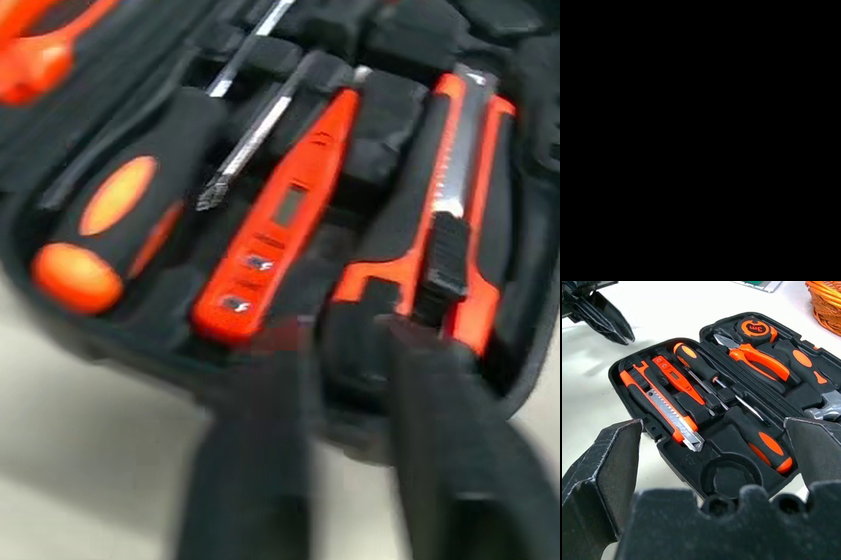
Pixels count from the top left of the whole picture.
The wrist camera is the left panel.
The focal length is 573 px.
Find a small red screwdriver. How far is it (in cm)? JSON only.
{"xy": [276, 218], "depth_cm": 15.1}
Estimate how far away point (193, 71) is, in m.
0.178
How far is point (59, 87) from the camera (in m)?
0.157
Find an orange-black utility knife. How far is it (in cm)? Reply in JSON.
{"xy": [456, 204], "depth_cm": 15.1}
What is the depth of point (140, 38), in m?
0.172
